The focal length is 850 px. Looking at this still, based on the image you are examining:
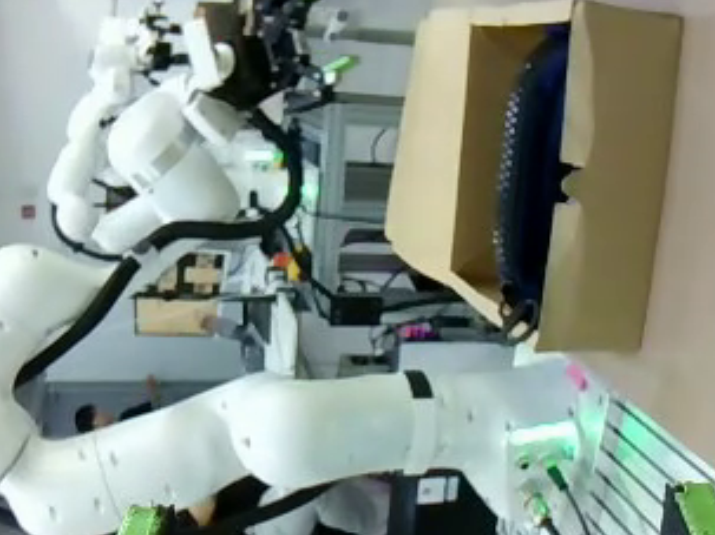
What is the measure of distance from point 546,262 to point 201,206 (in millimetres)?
547

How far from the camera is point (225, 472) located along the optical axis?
0.868 m

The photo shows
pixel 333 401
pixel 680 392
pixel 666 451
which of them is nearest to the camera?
pixel 680 392

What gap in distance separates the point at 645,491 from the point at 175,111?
0.679 m

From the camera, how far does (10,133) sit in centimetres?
542.7

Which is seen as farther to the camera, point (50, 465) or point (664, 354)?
point (50, 465)

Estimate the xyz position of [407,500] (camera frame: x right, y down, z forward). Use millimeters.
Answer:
(139, 658, 2374)

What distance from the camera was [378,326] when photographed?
8.474 ft

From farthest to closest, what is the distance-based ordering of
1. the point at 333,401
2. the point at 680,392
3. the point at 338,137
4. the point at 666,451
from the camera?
the point at 338,137 > the point at 333,401 > the point at 666,451 > the point at 680,392

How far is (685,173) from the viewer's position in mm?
546

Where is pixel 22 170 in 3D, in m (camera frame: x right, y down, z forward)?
(-2.256, -0.662, 5.511)

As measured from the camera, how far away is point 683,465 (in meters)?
0.760

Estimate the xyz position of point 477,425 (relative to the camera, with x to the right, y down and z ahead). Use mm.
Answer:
(131, 172, 926)

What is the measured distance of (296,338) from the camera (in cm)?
255.8

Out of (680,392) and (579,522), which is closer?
(680,392)

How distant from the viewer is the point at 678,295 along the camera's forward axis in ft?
1.822

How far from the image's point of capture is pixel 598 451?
2.945 ft

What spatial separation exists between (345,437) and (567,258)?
1.247ft

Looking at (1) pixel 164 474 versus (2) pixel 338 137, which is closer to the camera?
(1) pixel 164 474

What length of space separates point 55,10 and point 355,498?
3996 millimetres

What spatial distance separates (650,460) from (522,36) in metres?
0.429

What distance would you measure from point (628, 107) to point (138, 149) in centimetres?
64.0

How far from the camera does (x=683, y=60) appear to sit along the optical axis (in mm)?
545
